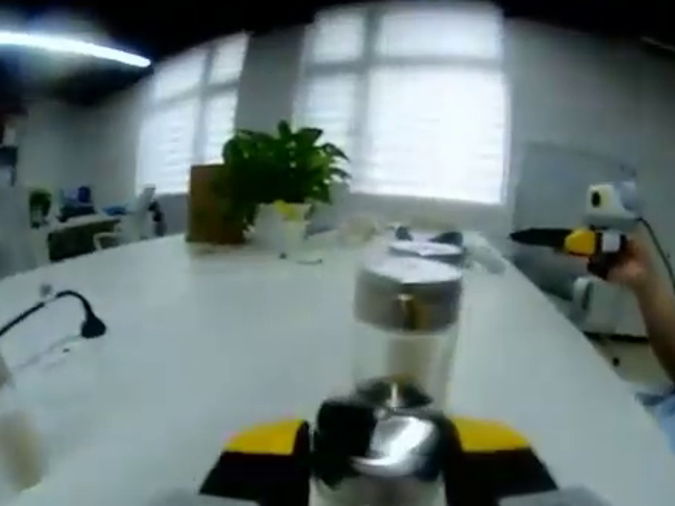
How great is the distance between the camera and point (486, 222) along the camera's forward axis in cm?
218.5

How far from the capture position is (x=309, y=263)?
0.75 m

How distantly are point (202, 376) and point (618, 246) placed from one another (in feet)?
1.60

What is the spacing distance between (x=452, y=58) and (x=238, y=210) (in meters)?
2.21

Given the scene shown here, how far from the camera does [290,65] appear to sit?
259.3 centimetres

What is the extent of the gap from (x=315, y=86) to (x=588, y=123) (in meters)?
2.25

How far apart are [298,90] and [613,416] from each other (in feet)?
9.68

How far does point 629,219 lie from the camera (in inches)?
12.09

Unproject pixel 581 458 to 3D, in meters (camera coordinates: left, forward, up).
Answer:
(-0.164, 0.141, -0.140)

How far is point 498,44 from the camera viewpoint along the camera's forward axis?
1.95 metres

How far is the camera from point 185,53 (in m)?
3.05

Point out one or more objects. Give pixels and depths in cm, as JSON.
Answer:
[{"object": "leafy green potted plant", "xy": [280, 177], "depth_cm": 86.4}, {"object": "taller bottle", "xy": [405, 326], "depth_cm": 13.9}]

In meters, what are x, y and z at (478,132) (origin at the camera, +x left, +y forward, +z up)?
(-1.021, 2.136, 0.920)

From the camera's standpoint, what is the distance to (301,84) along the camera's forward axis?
258.2cm

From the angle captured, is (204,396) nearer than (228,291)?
Yes

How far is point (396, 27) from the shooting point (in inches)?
87.12

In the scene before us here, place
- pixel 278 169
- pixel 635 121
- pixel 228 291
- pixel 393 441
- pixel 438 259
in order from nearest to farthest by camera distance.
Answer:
pixel 393 441 → pixel 438 259 → pixel 228 291 → pixel 278 169 → pixel 635 121

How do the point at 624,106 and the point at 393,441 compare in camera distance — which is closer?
the point at 393,441
